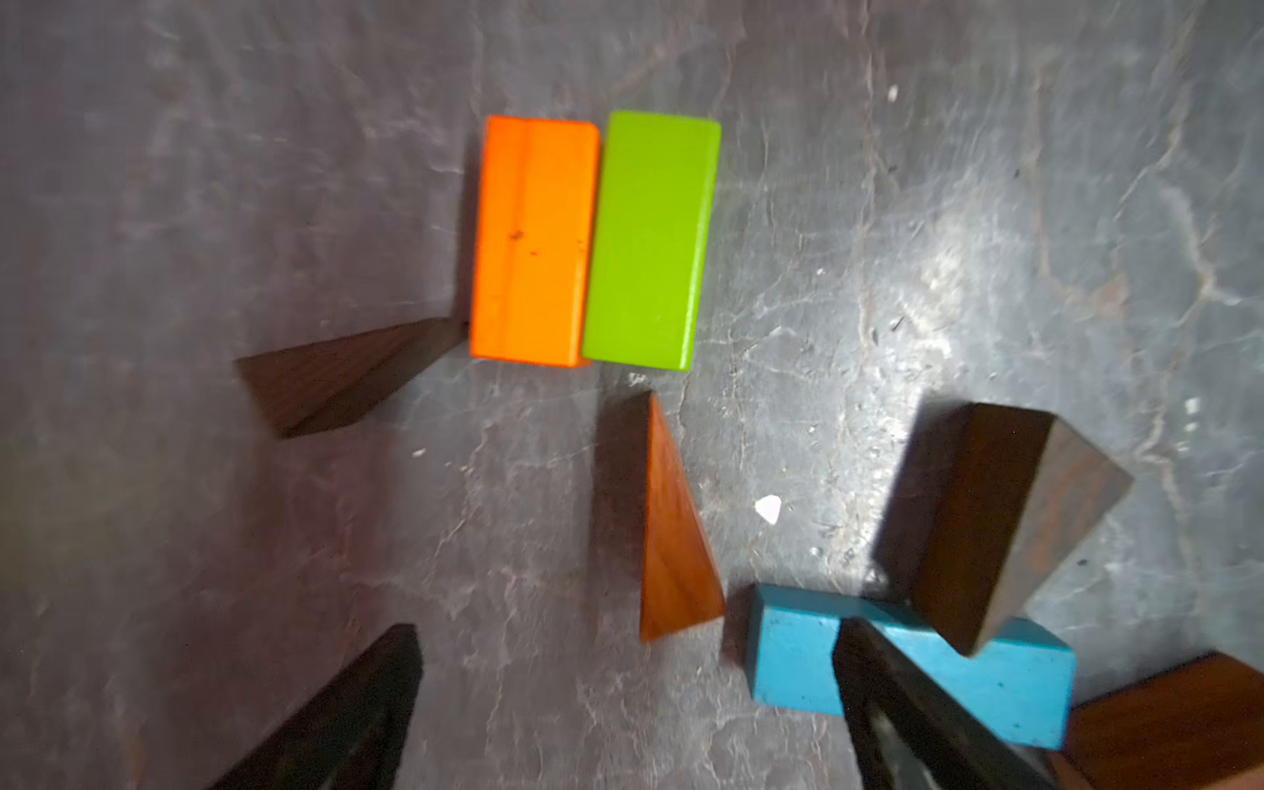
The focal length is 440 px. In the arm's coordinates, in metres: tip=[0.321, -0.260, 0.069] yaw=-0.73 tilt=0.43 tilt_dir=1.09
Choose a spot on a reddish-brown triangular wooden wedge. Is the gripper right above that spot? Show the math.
Reddish-brown triangular wooden wedge: pixel (673, 540)
Spot straight below the gripper: (638, 583)
Gap right in the image ≈ 0.010 m
Gap up in the image ≈ 0.011 m
Image right, in the arm's axes = (cos(yaw), sin(yaw)) = (cos(-0.73), sin(-0.73)) = (0.745, -0.667)
Image up, in the arm's axes = (-sin(yaw), cos(yaw)) = (0.667, 0.745)
Move = gap right × image right + gap up × image up = 0.010 × (0.745, -0.667) + 0.011 × (0.667, 0.745) = (0.015, 0.002) m
New position = tip + move = (0.321, -0.260) + (0.015, 0.002) = (0.336, -0.258) m
Length of the move = √(0.015² + 0.002²) = 0.015 m
Lined up (within 0.02 m)? 0.015 < 0.02, so yes
